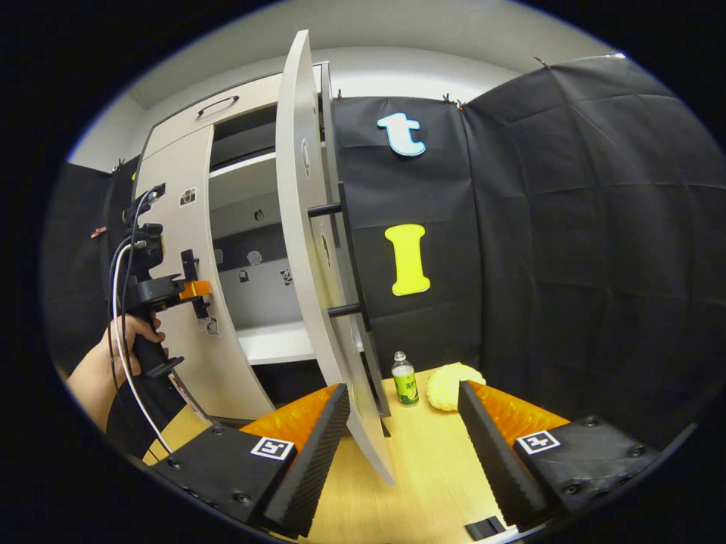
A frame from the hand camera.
Prompt: How much distance separates the camera from the small bottle at (404, 379), in m? Reply in plain English.
Response: The camera is 0.515 meters from the small bottle at (404, 379).

Prompt: Need to know the nearer one: the spot at pixel (463, 118) or the cabinet at (252, 226). Reply in plain English.
Response: Pretty sure it's the cabinet at (252, 226).

Prompt: How far does the small bottle at (404, 379) sit from the cabinet at (252, 226), in m? Reply in plain English.
Response: 0.584 meters

Prompt: Depth reading at the spot at pixel (373, 225), in m? Reply in plain English.
Response: Estimated at 0.729 meters.

Prompt: Tell me how far into the scene the spot at pixel (345, 142) sits, measured from the camera. I need it in m. Reply in plain English.
Response: Maybe 0.702 meters.

Prompt: Tell me how far into the scene the spot at pixel (501, 307) sits, measured from the camera. I need it in m. Reply in plain English.
Response: It's roughly 0.753 meters from the lens.

Prompt: Tell me whether the spot at pixel (567, 297) is closer to the camera than the spot at pixel (452, 220). Reply YES or NO.
Response: YES

